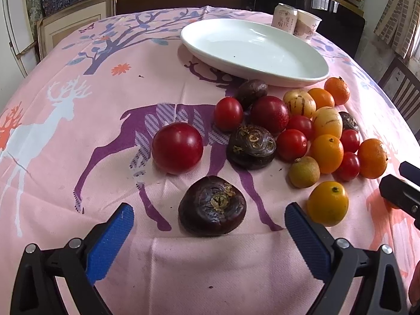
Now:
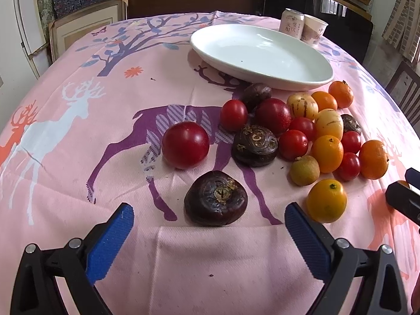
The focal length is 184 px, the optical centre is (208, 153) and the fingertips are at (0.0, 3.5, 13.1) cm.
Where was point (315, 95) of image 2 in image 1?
[312, 92]
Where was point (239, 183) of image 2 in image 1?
[236, 188]
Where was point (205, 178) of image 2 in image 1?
[200, 185]
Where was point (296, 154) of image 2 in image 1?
[295, 155]
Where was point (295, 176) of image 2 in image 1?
[295, 178]
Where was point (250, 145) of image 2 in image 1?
[247, 146]
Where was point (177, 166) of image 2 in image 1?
[169, 171]
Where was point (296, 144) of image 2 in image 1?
[296, 144]
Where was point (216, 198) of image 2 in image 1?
[213, 207]
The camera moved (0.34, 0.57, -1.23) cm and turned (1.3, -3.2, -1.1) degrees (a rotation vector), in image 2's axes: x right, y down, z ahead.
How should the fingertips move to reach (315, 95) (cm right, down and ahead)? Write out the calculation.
Match in image 1: (312, 92)
Lens distortion: too large to triangulate
Depth by eye: about 20.7 cm
Right of the camera: about 14.2 cm
Down from the camera: about -7.8 cm
From the fingertips = (right, down, depth) - fingertips = (14.2, -7.8, 20.7) - (0.0, 3.5, 13.1) = (14.2, -11.3, 7.6) cm
Between the fingers? no
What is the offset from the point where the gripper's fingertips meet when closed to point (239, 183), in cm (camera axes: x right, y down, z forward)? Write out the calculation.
Match in image 1: (236, 188)
Lens distortion: too large to triangulate
Depth by eye: about 14.2 cm
Right of the camera = (x - centre x) * depth / focal length = (239 - 208) * 14.2 / 184 = 2.4 cm
Down from the camera = (y - centre y) * depth / focal length = (183 - 153) * 14.2 / 184 = 2.3 cm
From the fingertips = (right, down, depth) - fingertips = (2.4, 2.3, 14.2) - (0.0, 3.5, 13.1) = (2.4, -1.2, 1.1) cm
Between the fingers? maybe
